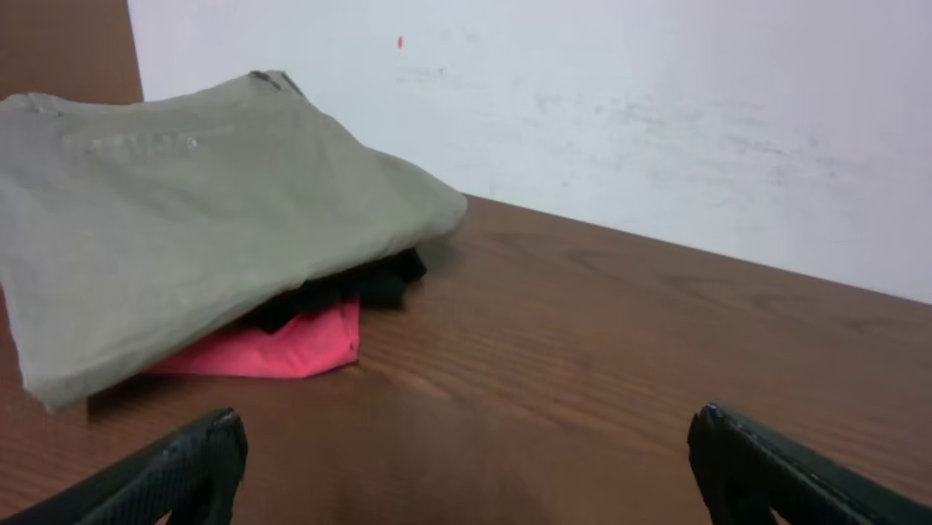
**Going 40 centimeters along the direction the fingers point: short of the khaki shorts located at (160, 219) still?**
No.

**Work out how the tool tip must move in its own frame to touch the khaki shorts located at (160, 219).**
18.3 centimeters left, then 2.7 centimeters down, then 19.1 centimeters forward.

